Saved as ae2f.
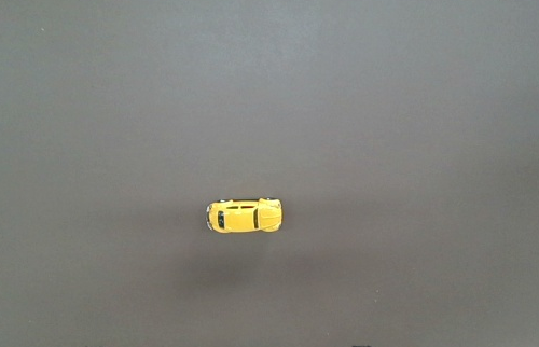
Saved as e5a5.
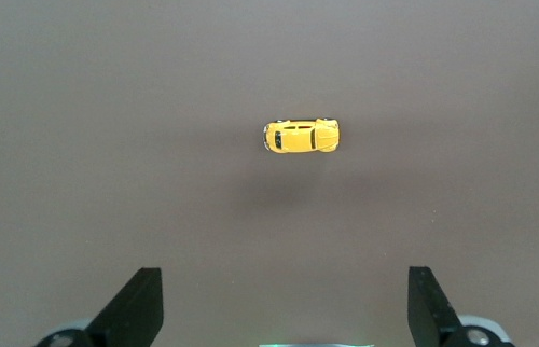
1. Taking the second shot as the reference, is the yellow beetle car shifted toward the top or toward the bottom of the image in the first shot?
Toward the bottom
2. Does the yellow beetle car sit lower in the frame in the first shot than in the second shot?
Yes
